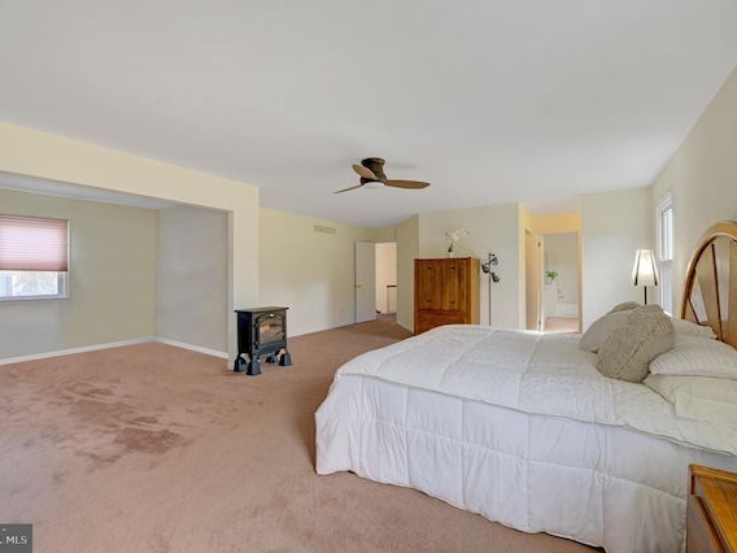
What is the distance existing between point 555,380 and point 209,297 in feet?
15.4

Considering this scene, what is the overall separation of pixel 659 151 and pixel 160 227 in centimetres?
696

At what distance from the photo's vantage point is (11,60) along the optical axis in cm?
175

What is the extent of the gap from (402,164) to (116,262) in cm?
503

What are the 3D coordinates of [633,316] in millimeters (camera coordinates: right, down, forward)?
(1448, 217, 1909)

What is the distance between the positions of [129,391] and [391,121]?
3683 millimetres

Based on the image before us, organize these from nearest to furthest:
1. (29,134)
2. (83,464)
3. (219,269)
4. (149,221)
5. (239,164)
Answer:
(83,464)
(29,134)
(239,164)
(219,269)
(149,221)

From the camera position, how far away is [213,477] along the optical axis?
6.65ft

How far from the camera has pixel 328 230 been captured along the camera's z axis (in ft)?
23.6

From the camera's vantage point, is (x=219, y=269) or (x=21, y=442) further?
(x=219, y=269)

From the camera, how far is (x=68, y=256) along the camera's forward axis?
16.3 feet

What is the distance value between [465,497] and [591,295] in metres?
4.05

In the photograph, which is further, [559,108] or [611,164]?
[611,164]

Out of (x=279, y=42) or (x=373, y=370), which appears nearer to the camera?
(x=279, y=42)

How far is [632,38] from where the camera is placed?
1.67m

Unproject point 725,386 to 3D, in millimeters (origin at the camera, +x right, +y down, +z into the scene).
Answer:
(1458, 448, 1437)

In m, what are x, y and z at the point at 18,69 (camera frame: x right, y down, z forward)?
(-1.95, -1.15, 1.83)

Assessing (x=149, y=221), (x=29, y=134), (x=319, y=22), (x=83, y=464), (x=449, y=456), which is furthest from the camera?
(x=149, y=221)

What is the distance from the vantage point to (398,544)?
154cm

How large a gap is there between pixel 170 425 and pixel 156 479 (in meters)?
0.80

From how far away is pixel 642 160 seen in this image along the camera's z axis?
11.3 feet

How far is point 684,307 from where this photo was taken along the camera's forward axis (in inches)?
109

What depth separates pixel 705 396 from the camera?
141cm
